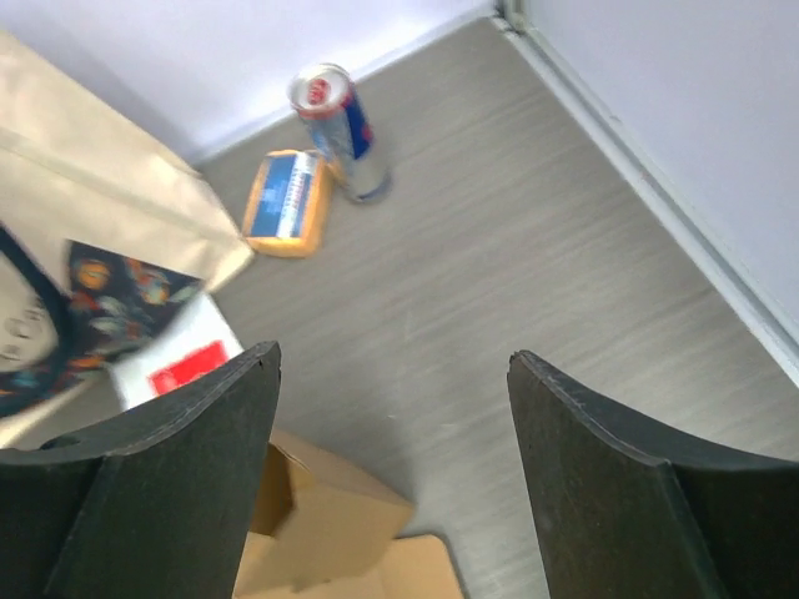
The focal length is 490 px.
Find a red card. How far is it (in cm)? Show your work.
Location: (209, 356)
Edge pixels: (152, 386), (224, 351)
Size in pixels = √((224 - 152)² + (386 - 351)²) = 80 px
Actual size ≈ 7.7 cm
Distance from the camera = focal length × actual size / size in pixels = 490 × 7.7 / 80 = 47.2 cm
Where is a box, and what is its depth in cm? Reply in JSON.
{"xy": [326, 524], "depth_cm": 24.6}
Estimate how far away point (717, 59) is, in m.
0.342
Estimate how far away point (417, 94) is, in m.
0.537
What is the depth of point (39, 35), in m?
0.445
